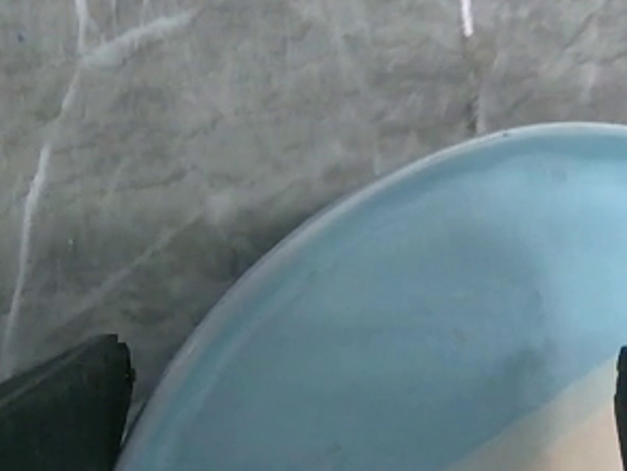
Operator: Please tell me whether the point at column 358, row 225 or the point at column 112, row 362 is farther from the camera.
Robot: the point at column 358, row 225
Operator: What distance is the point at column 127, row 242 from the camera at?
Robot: 7.9 in
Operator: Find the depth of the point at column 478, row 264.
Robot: 7.0 in
